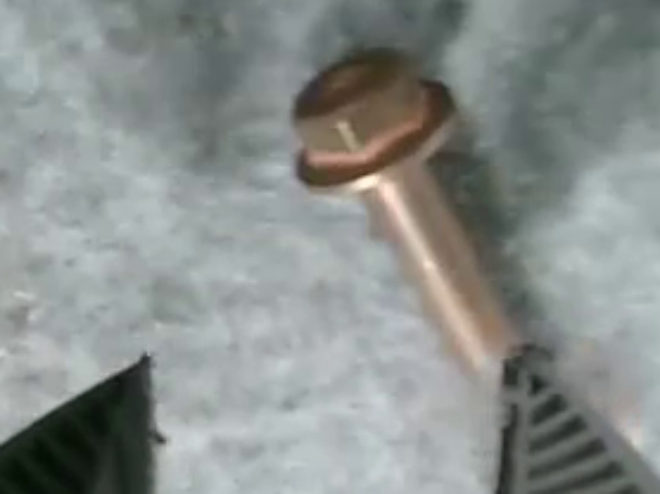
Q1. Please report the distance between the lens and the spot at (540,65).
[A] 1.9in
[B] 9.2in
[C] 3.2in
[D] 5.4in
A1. [D]

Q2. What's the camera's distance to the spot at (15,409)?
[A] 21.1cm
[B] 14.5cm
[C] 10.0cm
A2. [B]

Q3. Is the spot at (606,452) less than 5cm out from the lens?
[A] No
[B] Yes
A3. [A]

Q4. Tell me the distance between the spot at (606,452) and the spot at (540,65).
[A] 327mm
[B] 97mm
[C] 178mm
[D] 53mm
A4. [D]

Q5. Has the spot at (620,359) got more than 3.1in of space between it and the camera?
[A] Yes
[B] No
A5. [A]

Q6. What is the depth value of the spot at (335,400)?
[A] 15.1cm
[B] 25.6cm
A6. [A]

